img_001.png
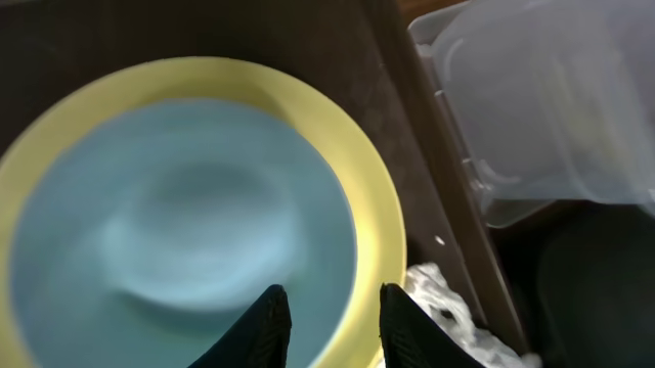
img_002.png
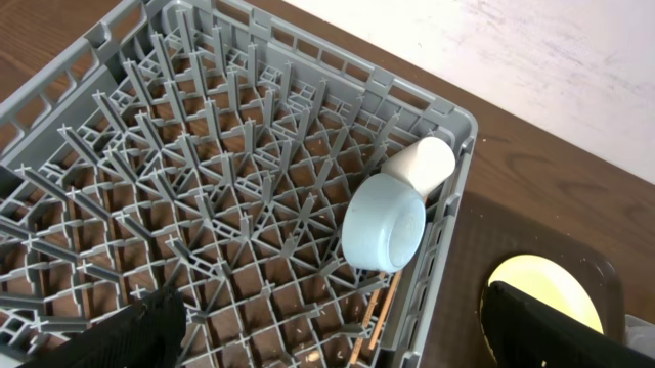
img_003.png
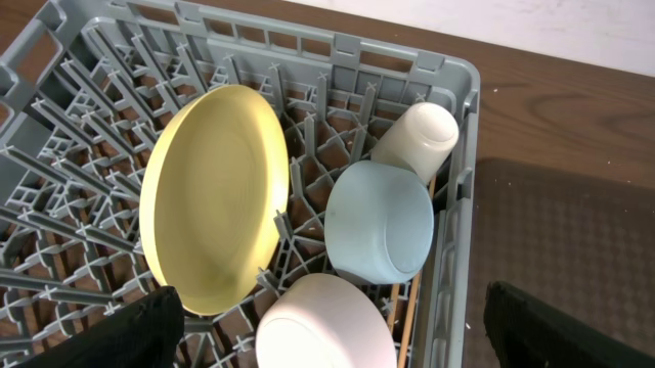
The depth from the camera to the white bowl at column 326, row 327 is twenty-three centimetres.
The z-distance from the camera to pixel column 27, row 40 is thirty-six centimetres.
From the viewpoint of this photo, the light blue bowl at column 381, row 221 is twenty-six centimetres away.
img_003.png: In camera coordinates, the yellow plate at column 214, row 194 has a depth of twenty-eight centimetres.
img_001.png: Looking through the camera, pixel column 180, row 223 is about sixteen centimetres away.
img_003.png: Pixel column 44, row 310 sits thirty-four centimetres from the camera.
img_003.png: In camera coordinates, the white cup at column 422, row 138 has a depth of thirty-two centimetres.
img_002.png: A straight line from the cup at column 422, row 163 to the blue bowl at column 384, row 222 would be eleven centimetres long.
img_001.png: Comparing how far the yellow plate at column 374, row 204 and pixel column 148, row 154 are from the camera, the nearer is pixel column 148, row 154.
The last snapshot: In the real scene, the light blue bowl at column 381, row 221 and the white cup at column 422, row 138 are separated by ten centimetres, point to point.
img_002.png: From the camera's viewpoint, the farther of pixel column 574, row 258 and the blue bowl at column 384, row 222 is pixel column 574, row 258.
